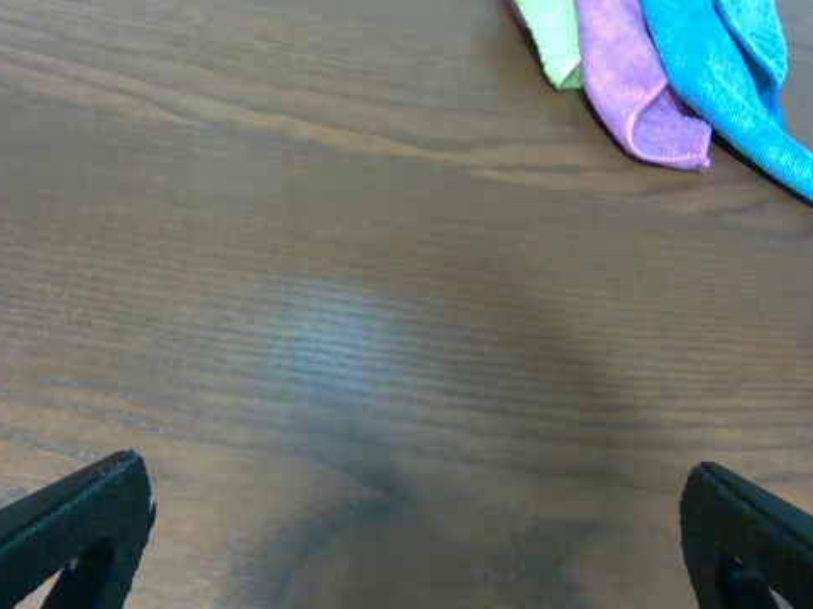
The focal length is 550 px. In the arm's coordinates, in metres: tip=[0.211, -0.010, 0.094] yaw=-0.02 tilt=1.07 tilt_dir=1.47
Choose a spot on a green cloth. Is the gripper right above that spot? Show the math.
Green cloth: at (558, 60)
Where the gripper would land: (363, 599)
Gap right in the image: about 0.105 m
Gap up in the image: about 0.306 m
Image right, in the arm's axes = (cos(yaw), sin(yaw)) = (cos(-0.02), sin(-0.02)) = (1.000, -0.020)
Image up, in the arm's axes = (-sin(yaw), cos(yaw)) = (0.020, 1.000)
Move = gap right * image right + gap up * image up = 0.105 * (1.000, -0.020) + 0.306 * (0.020, 1.000) = (0.111, 0.304) m
Goal = tip + move = (0.211, -0.010) + (0.111, 0.304) = (0.322, 0.294) m
Length of the move = sqrt(0.111^2 + 0.304^2) = 0.324 m
Lined up (within 0.02 m)? 0.324 >= 0.02, so no
